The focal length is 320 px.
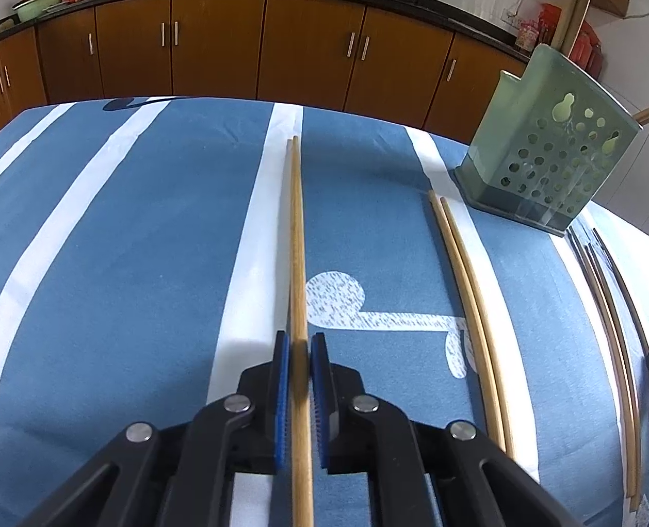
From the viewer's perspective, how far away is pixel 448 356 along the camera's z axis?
141 mm

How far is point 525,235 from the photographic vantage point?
0.226 m

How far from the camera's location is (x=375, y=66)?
1.091 metres

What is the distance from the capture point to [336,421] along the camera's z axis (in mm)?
68

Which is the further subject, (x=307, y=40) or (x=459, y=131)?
(x=459, y=131)

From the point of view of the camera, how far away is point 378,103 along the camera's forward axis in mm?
1223

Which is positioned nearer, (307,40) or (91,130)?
(91,130)

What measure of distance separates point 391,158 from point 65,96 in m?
1.673

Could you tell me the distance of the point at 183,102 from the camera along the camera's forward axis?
0.832ft

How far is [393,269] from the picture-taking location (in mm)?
169

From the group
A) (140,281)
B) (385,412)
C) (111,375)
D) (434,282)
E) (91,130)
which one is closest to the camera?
(385,412)

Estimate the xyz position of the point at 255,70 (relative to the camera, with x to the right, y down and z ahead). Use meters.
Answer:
(-0.264, -0.776, 1.084)

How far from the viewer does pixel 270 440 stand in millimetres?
61

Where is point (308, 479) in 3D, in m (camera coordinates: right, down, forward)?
(-0.004, 0.074, 0.091)

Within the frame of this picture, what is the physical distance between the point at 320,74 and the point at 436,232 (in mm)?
1183

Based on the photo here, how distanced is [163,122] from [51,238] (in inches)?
5.62

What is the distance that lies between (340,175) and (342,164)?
14 millimetres

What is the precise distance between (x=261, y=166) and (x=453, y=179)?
6.37 inches

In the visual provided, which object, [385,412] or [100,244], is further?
[100,244]

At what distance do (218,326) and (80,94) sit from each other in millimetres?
1641

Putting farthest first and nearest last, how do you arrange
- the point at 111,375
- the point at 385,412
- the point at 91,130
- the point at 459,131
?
1. the point at 459,131
2. the point at 91,130
3. the point at 111,375
4. the point at 385,412

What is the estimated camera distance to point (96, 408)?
0.296ft

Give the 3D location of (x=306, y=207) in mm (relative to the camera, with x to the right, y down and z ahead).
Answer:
(-11, -34, 187)
